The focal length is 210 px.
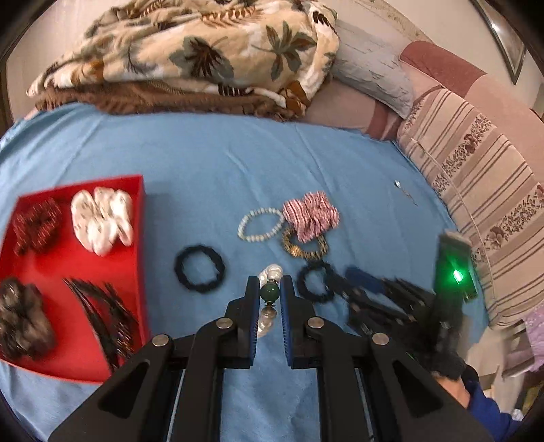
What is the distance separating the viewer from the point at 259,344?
18.4cm

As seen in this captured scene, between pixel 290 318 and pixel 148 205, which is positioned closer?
pixel 290 318

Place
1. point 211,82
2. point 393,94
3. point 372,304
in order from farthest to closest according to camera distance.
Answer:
point 393,94 > point 211,82 > point 372,304

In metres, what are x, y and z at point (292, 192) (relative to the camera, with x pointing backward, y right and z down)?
(-0.329, 0.035, -0.055)

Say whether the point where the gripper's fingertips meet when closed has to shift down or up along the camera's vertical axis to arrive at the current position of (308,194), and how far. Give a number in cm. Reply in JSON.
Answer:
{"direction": "up", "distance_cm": 8.5}

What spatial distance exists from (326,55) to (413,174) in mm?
445

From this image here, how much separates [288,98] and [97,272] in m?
0.53

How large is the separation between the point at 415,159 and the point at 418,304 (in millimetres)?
602

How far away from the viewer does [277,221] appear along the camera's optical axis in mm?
287

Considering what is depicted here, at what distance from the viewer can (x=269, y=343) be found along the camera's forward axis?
18.7cm

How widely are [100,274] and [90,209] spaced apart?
0.08 m

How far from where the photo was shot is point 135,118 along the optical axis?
346 millimetres

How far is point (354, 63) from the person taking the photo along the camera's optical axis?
1.301ft

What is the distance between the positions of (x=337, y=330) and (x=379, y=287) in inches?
6.65

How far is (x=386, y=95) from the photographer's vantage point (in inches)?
18.89

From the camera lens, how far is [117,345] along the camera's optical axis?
4.54 inches

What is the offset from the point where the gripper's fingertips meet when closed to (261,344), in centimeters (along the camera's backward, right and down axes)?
(-5.4, -0.9, 8.1)

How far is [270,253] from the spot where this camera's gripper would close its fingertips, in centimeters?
12.4

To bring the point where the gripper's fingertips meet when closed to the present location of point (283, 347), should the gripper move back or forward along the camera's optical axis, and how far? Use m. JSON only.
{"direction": "forward", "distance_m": 0.056}

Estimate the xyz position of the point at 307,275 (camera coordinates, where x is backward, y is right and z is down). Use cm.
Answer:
(-24.9, 4.5, 5.8)

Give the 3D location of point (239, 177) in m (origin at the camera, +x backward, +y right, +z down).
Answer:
(-0.315, -0.048, -0.077)

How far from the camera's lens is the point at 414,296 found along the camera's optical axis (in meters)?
0.18

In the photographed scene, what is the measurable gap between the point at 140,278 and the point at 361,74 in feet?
2.14

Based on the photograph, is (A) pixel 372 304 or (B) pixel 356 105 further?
(B) pixel 356 105

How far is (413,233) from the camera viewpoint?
0.36 m

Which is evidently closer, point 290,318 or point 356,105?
point 290,318

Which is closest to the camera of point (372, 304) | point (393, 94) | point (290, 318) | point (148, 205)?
point (290, 318)
